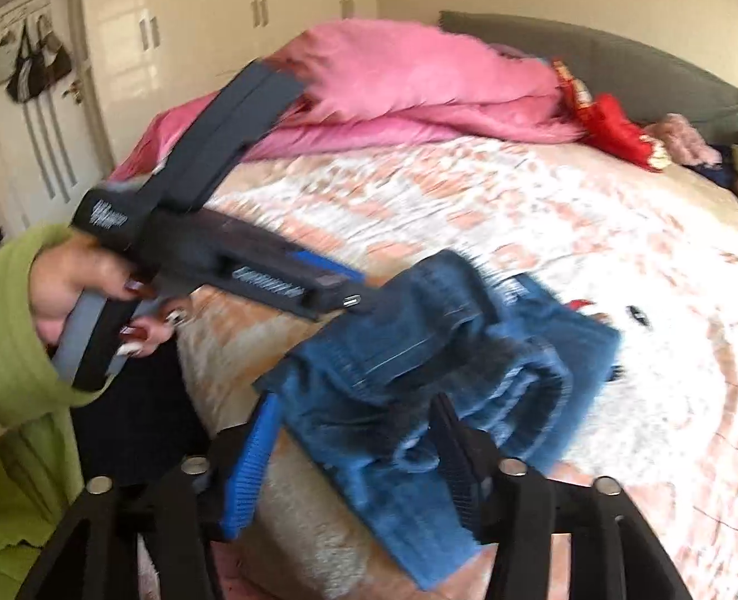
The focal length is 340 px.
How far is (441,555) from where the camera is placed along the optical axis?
14.3cm

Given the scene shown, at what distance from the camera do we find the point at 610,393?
0.689ft

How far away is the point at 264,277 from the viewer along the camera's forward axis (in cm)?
12.9

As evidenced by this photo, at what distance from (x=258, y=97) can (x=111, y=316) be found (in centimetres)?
13.1

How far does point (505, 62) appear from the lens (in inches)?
28.45

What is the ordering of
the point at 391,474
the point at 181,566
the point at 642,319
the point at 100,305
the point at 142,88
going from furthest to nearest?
1. the point at 142,88
2. the point at 642,319
3. the point at 391,474
4. the point at 100,305
5. the point at 181,566

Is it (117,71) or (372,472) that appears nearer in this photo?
(372,472)

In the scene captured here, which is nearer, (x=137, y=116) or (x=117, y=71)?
(x=117, y=71)

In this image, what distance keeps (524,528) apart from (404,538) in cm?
12.9

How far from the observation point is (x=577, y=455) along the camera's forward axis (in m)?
0.181

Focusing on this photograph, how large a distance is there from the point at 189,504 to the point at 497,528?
0.231ft

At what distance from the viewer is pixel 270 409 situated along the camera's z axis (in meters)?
0.108

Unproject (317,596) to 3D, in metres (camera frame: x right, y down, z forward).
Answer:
(-0.037, 0.232, 0.191)

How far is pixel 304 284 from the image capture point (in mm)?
136

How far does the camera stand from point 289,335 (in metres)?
0.288

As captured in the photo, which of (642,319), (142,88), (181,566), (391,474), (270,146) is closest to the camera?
(181,566)

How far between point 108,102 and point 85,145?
0.666m

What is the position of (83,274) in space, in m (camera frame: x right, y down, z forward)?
(-0.127, -0.013, 0.113)

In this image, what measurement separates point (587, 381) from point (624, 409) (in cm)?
4.7

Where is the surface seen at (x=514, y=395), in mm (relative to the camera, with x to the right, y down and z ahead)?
(83, 53, 176)

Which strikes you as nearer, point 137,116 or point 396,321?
point 396,321

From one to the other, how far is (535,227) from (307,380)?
0.347 meters

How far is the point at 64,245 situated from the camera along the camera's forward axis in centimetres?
10.9
